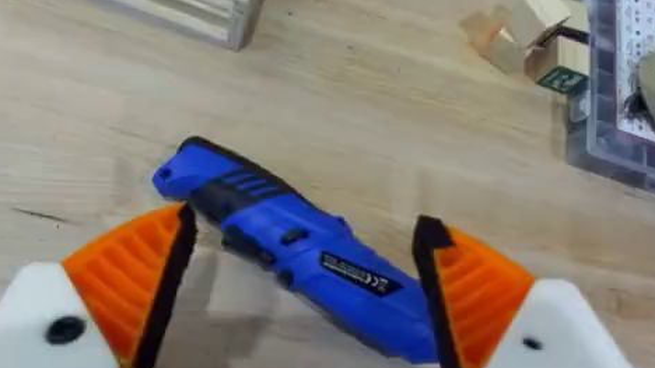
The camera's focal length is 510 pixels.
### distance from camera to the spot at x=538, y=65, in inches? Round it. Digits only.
17

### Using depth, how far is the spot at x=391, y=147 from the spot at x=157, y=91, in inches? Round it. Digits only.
7

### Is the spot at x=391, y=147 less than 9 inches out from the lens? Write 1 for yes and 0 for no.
0

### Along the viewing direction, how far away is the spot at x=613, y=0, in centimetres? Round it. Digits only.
45

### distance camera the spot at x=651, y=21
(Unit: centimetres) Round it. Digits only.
45

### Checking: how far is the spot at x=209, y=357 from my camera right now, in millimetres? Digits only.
295

